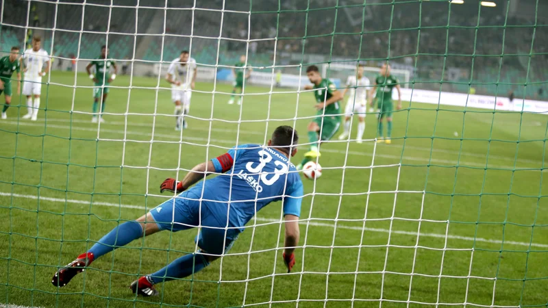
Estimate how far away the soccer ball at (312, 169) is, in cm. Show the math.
Opposite edges: (301, 170), (321, 170)
True size ≈ 30.3 cm
Size in pixels = 321 - 301 = 20 px
Focal length ≈ 520 px
Depth = focal length · true size / size in pixels = 520 · 30.3 / 20 = 787.8 cm
